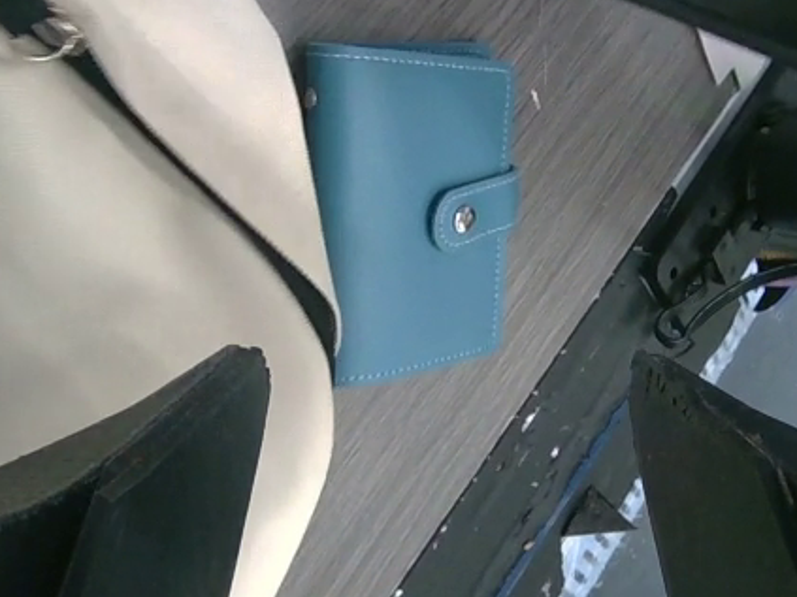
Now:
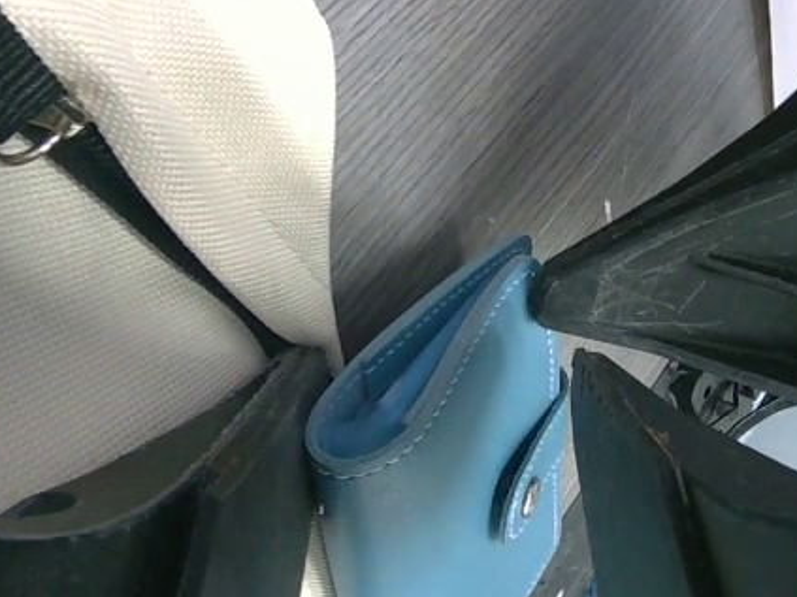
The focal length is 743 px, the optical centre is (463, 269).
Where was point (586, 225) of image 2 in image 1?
[516, 109]
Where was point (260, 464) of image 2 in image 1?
on the gripper
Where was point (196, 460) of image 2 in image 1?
on the gripper
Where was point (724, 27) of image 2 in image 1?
out of view
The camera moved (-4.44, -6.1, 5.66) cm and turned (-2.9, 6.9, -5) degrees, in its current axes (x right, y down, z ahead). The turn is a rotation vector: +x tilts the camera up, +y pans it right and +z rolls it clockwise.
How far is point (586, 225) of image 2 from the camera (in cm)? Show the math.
In image 1: (516, 109)
Lens distortion: small
With the camera's turn undone = (516, 109) rotated by (2.9, -6.9, 5) degrees = (442, 71)
Shift in y = 71 - 225 = -154 px
Pixels from centre = 71 - 269 = -198 px
Depth = (focal length × move down - pixels from centre × move ahead) / shift = (743 × (-6.1) - (-198) × 5.66) / (-154) = (-4532.3 - (-1120.68)) / (-154) = -3411.62 / (-154) = 22.2 cm
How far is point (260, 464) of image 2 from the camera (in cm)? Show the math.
In image 1: it moves with the camera, so can't triangulate
Depth ≈ 9.7 cm
